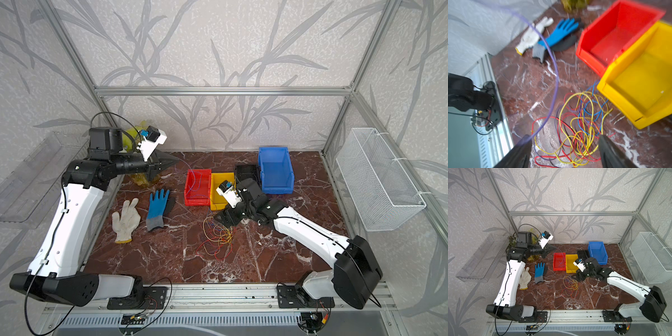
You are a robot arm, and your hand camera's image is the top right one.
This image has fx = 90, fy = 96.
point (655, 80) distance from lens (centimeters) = 22.2
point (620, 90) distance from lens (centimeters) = 24.3
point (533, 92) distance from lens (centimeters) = 35.1
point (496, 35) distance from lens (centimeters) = 54.2
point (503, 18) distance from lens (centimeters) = 51.0
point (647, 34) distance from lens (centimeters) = 19.3
